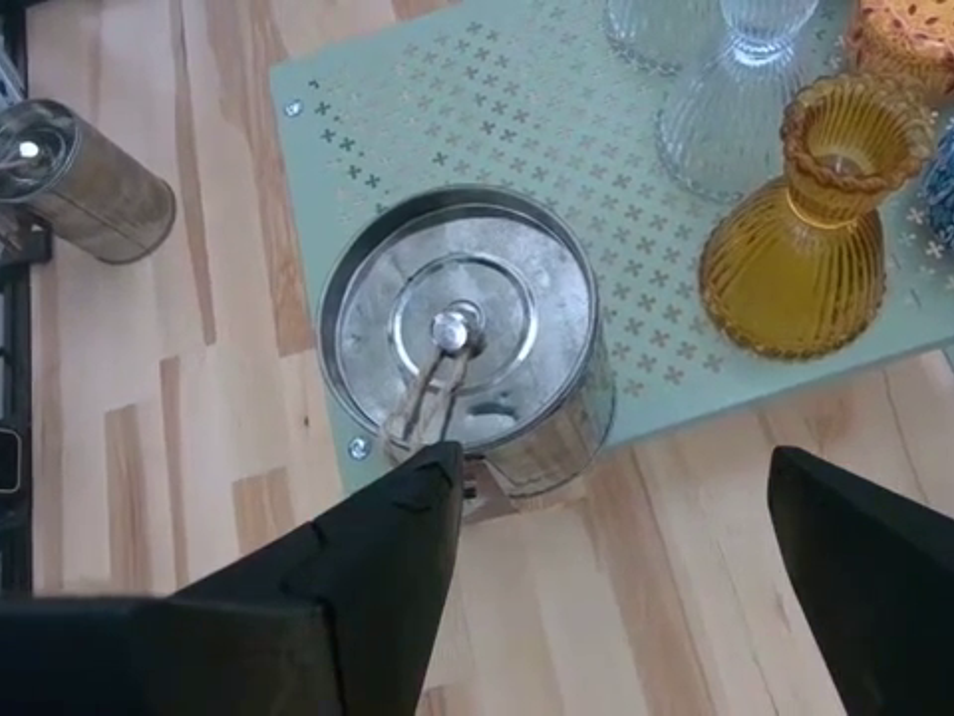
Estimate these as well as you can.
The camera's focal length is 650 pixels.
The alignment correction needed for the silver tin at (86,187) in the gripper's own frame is twelve inches left and one inch up.
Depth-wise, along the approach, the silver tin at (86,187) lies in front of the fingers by thirteen inches.
